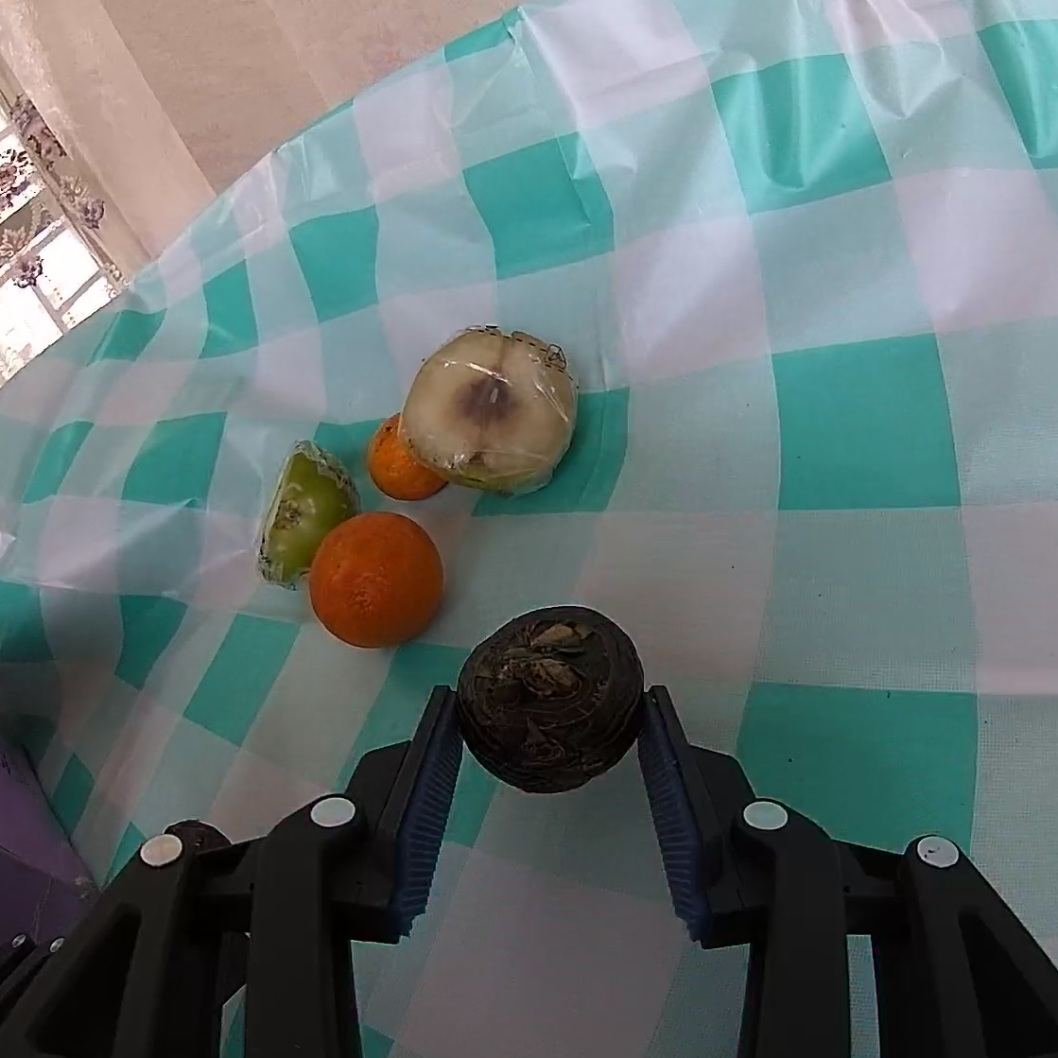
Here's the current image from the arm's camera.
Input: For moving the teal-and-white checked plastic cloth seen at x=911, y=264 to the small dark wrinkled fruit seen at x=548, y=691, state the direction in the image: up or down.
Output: Down
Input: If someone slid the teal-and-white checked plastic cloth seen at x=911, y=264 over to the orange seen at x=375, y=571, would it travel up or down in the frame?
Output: Down
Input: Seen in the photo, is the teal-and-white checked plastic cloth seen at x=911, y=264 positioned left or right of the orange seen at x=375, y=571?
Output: Right
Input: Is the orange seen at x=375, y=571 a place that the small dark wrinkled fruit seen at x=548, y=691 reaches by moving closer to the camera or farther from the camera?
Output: Farther
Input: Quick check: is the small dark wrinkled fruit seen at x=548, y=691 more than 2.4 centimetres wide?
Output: Yes
